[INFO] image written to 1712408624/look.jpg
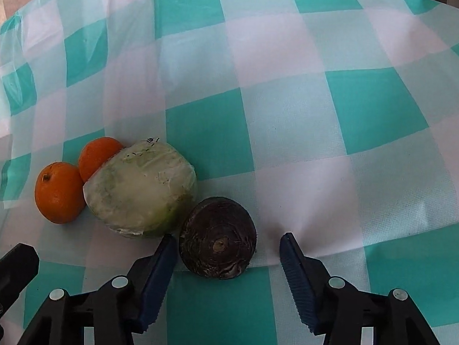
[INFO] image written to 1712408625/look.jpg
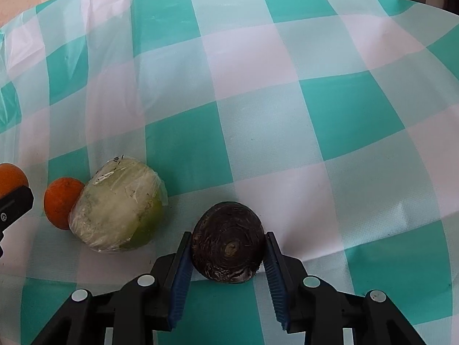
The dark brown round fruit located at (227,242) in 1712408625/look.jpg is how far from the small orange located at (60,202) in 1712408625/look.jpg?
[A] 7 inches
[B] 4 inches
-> B
